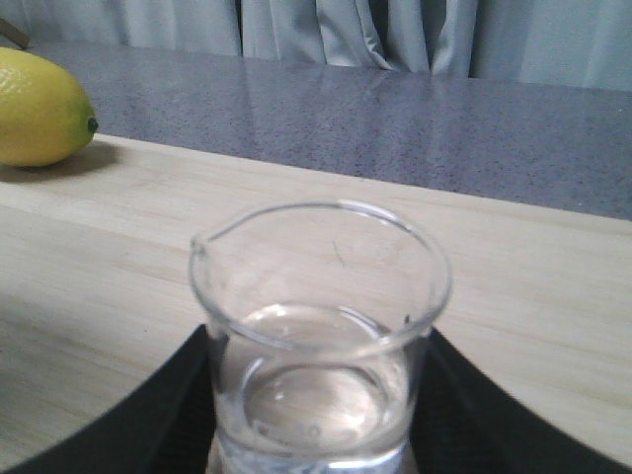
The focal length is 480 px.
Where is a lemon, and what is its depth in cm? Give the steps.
Pixel: (46, 113)
Opposite edges: (48, 61), (48, 164)
Size in pixels = 164 - 61 = 103 px
Physical size ≈ 5.6 cm
Distance from the camera = focal length * physical size / size in pixels = 480 * 5.6 / 103 = 26.1 cm
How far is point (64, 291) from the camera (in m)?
0.18
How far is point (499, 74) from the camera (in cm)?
53.8
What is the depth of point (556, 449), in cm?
6.7
